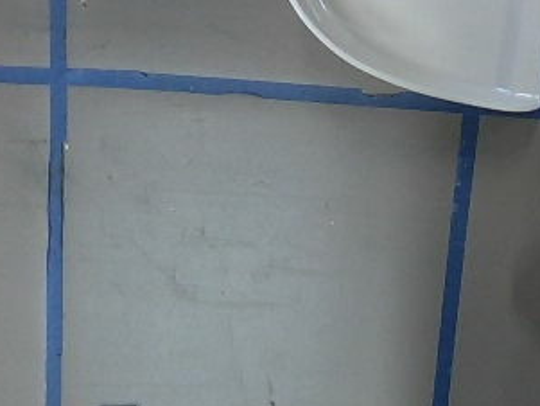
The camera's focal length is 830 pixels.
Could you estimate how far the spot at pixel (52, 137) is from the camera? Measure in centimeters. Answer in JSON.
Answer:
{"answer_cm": 53.6}
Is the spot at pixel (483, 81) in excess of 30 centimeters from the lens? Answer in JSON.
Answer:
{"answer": true}
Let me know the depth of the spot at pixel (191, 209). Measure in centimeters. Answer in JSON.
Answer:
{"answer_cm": 52.7}
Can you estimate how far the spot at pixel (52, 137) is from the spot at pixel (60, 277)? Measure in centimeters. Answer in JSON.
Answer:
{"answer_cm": 8.9}
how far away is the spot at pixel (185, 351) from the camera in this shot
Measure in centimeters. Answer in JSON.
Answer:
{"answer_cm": 53.9}
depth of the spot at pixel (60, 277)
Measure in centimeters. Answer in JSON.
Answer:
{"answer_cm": 54.1}
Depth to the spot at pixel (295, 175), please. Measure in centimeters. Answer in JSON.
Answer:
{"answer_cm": 52.6}
